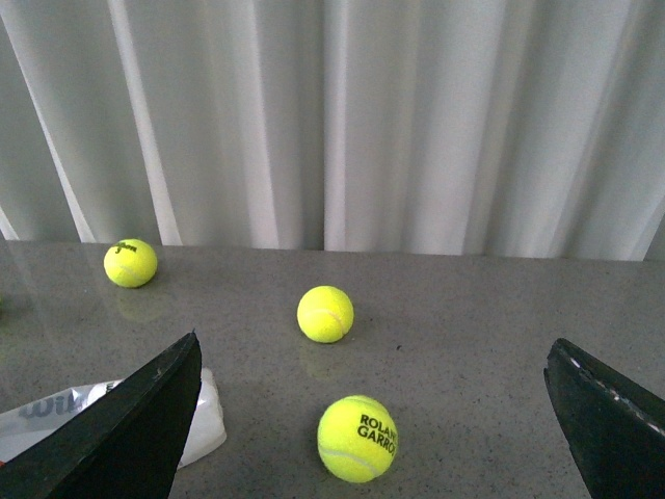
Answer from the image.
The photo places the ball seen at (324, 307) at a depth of 47 cm.
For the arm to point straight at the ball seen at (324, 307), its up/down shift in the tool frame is 22 cm down.
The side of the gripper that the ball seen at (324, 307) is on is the left.
